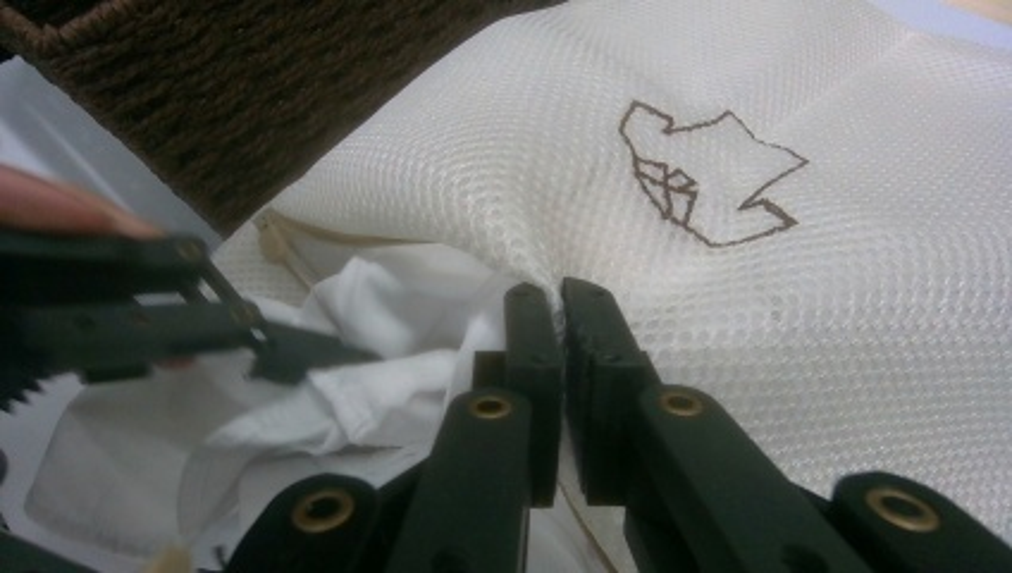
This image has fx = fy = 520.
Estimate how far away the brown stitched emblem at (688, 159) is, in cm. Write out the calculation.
Actual size ≈ 6.9 cm
Opposite edges: (623, 120), (794, 224)
Size in pixels = √((794 - 623)² + (224 - 120)²) = 200 px
Depth = focal length × actual size / size in pixels = 520 × 6.9 / 200 = 17.9 cm
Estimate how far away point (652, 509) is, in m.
0.068
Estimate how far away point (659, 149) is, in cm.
18.6
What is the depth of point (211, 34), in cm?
17.2
